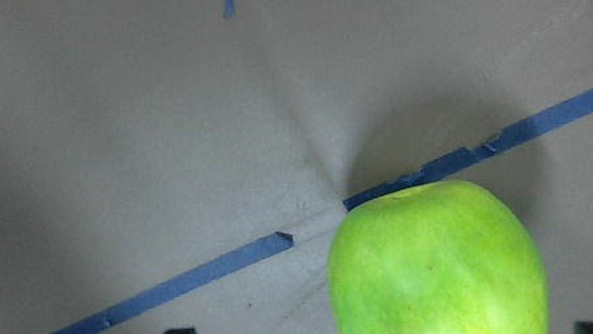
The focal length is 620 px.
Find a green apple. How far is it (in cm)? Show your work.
Location: (437, 288)
Edges: (334, 318), (540, 262)
Apparent size = √((540 − 334)² + (318 − 262)²) = 213 px
Actual size ≈ 7.7 cm
Distance = focal length × actual size / apparent size = 620 × 7.7 / 213 = 22.4 cm
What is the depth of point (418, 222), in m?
0.218
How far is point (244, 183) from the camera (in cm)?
27.0
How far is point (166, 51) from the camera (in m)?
0.253
